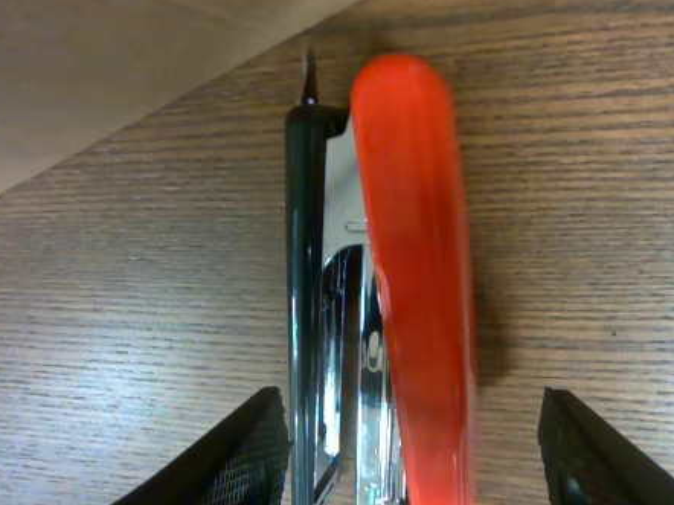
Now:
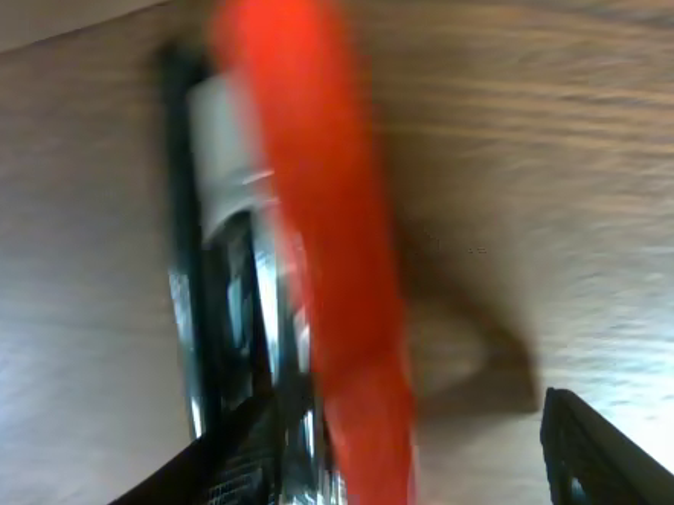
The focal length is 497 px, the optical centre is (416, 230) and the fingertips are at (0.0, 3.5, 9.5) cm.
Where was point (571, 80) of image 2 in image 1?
[607, 77]
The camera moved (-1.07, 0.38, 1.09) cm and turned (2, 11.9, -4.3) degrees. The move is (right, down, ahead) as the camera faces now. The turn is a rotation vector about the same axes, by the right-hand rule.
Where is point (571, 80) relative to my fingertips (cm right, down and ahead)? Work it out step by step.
Match in image 1: (607, 77)
Lens distortion: small
Corrected for the turn = (607, 77) rotated by (-2, -11.9, 4.3) degrees = (504, 114)
Parallax in x = 504 - 571 = -67 px
Pixels from centre = 504 - 416 = 88 px
Depth = (focal length * move right - pixels from centre * move ahead) / parallax = (497 * (-1.07) - 88 * 1.09) / (-67) = (-531.79 - 95.92) / (-67) = -627.71 / (-67) = 9.4 cm
Right of the camera = (x - centre x) * depth / focal length = (571 - 416) * 9.4 / 497 = 2.9 cm
Down from the camera = (y - centre y) * depth / focal length = (80 - 230) * 9.4 / 497 = -2.8 cm
From the fingertips = (right, down, depth) - fingertips = (2.9, -2.8, 9.4) - (0.0, 3.5, 9.5) = (2.9, -6.3, -0.1) cm
Would the fingertips close on that exact spot? no
